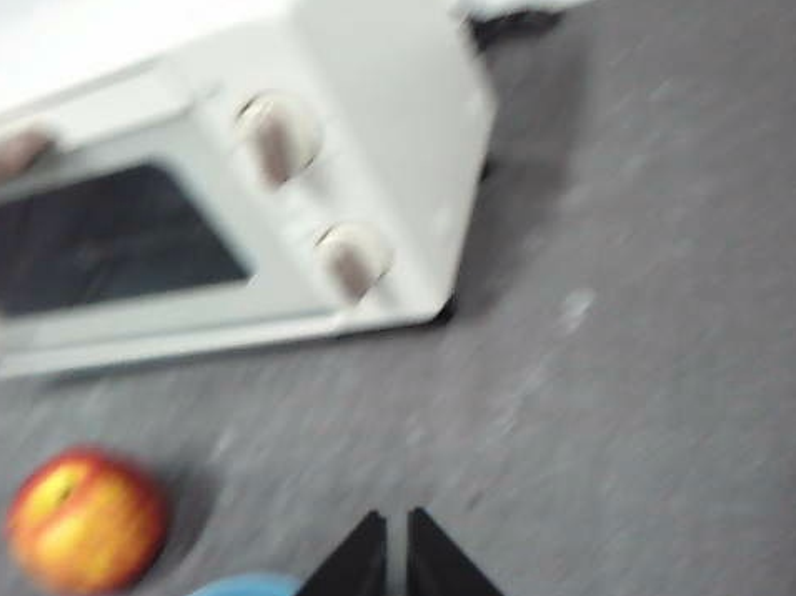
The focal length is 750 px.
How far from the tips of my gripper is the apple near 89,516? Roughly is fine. 28cm.
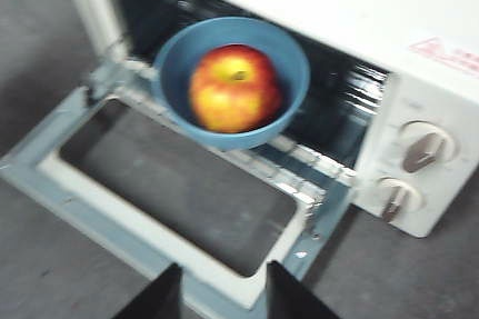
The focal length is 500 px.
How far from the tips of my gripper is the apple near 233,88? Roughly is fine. 26cm.
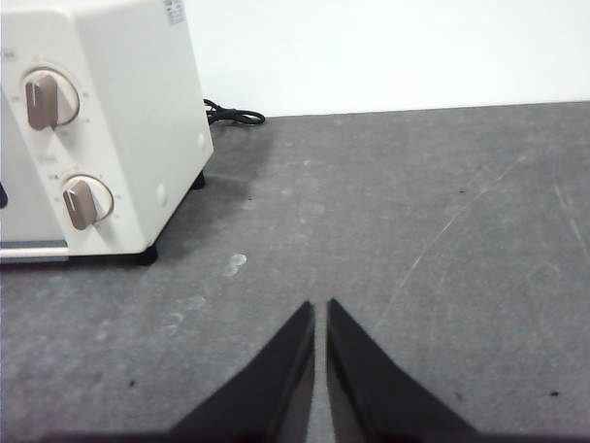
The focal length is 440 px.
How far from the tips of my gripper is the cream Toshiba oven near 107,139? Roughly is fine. 24cm.
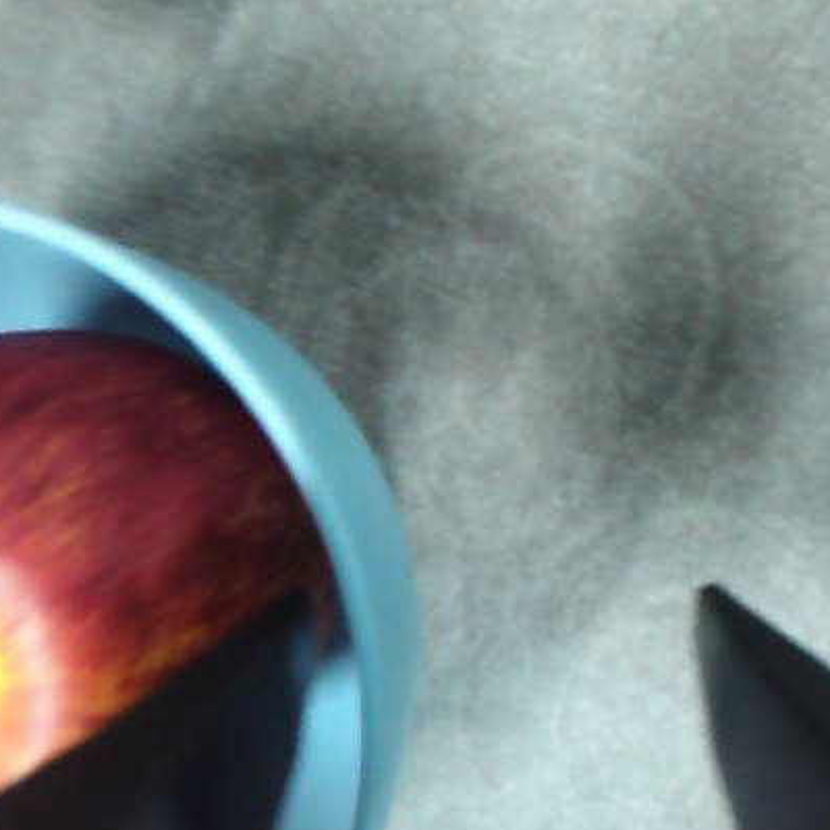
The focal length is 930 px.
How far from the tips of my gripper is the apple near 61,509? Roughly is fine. 6cm.
